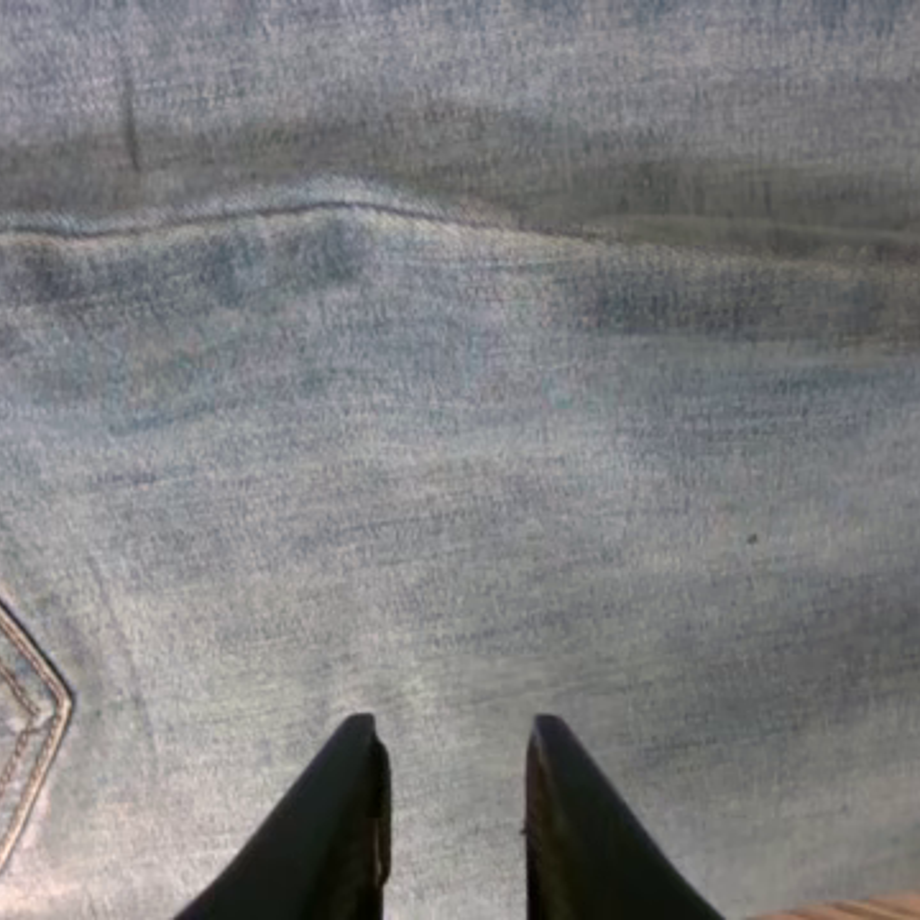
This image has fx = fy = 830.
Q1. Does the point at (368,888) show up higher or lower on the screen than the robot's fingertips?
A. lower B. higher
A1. A

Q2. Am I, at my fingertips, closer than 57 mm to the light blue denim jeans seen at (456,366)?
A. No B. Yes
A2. A

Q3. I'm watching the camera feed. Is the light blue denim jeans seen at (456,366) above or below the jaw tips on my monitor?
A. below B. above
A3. B

